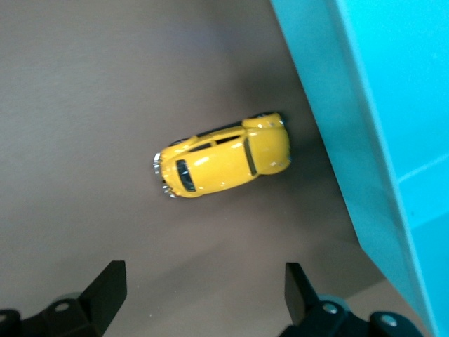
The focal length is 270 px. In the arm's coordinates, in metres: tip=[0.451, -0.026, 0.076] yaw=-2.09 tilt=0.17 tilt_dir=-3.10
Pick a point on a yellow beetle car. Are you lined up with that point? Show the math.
Yellow beetle car: at (223, 163)
Spot straight below the gripper: (204, 213)
Gap right in the picture ≈ 0.015 m
Gap up in the picture ≈ 0.053 m
Picture right, in the arm's axes = (cos(yaw), sin(yaw)) = (cos(-2.09), sin(-2.09)) = (-0.496, -0.868)
Picture up, in the arm's axes = (-sin(yaw), cos(yaw)) = (0.868, -0.496)
Move = gap right * picture right + gap up * picture up = 0.015 * (-0.496, -0.868) + 0.053 * (0.868, -0.496) = (0.039, -0.039) m
Target = tip + move = (0.451, -0.026) + (0.039, -0.039) = (0.490, -0.065) m
Distance to move = sqrt(0.039^2 + (-0.039)^2) = 0.055 m
Lined up (within 0.02 m)? 0.055 >= 0.02, so no
